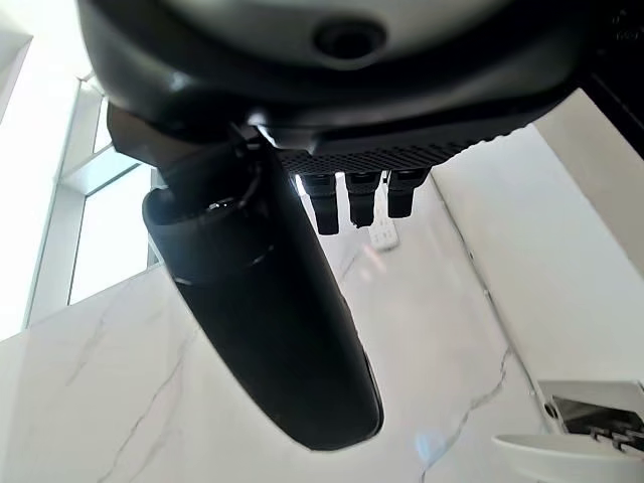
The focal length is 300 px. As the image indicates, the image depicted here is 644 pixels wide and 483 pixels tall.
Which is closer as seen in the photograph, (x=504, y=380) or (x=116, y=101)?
(x=116, y=101)

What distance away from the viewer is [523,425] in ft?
1.812

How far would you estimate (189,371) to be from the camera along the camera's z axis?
0.923 metres

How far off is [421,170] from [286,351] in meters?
0.101

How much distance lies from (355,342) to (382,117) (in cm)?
5.4

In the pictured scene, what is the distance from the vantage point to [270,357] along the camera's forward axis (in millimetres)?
67

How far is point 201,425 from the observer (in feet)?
2.762

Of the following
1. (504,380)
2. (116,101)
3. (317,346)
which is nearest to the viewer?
(116,101)

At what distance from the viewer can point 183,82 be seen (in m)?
0.043

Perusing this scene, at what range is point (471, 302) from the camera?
25.55 inches

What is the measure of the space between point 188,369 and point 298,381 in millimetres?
1002

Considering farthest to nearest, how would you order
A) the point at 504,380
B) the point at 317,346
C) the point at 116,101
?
the point at 504,380 > the point at 317,346 > the point at 116,101

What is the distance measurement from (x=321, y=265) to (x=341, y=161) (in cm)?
3.1

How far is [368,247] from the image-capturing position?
2.647 ft

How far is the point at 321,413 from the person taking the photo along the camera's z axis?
0.243ft

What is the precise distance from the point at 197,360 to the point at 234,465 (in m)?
0.305

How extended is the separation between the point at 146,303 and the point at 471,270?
1091 mm

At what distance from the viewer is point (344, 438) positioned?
0.079 metres

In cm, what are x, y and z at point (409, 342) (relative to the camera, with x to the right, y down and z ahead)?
(19.8, 20.3, 68.0)

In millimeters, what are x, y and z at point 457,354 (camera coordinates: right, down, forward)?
(285, 214, 633)

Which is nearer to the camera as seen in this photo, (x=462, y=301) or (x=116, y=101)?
(x=116, y=101)

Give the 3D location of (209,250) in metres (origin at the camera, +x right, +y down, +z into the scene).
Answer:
(-0.021, 0.000, 0.057)

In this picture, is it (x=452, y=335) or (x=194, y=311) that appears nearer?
(x=194, y=311)
